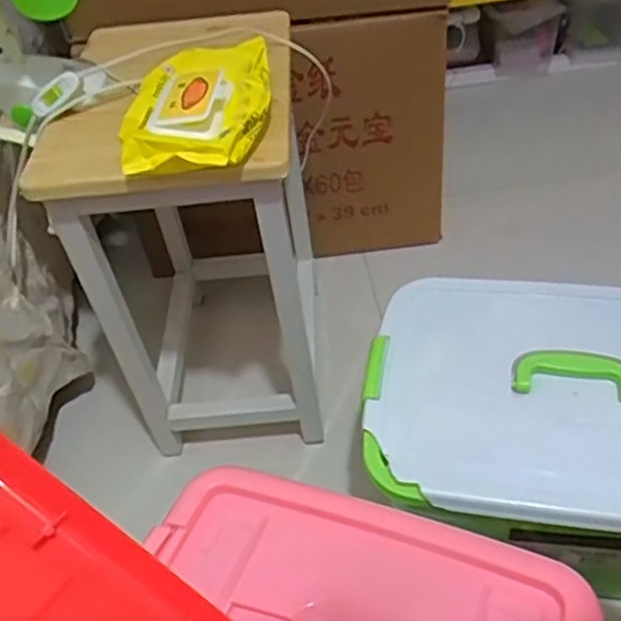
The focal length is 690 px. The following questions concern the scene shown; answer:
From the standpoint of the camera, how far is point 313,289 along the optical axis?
1.109 m

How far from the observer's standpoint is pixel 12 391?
831 mm

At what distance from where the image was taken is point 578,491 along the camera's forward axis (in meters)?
0.586

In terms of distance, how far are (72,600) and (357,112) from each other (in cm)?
88.0

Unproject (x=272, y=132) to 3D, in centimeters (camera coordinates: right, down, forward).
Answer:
(-3.6, -16.7, 65.1)

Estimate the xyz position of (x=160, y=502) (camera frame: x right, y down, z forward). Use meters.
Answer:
(-0.203, 0.262, 0.941)

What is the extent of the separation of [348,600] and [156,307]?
1.066 m

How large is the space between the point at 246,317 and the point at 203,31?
1.547 feet

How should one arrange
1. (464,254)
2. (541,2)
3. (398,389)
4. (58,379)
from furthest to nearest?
(541,2) → (464,254) → (58,379) → (398,389)

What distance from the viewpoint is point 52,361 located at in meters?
0.936

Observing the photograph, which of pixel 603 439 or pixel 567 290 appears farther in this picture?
pixel 567 290

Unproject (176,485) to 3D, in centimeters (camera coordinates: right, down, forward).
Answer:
(-18.3, 24.0, 94.7)

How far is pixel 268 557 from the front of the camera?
1.306 feet

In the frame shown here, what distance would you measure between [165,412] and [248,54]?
447 millimetres

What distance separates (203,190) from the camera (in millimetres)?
635

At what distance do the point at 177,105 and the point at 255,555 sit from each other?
1.336 ft

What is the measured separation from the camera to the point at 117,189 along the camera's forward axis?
63.1cm

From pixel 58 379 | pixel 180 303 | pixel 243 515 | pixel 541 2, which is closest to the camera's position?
pixel 243 515

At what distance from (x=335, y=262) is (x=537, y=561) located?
0.838 m

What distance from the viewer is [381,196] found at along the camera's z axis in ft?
3.783

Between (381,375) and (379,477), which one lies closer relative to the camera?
(379,477)

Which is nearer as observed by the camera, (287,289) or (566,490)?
(566,490)

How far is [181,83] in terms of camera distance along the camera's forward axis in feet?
2.156
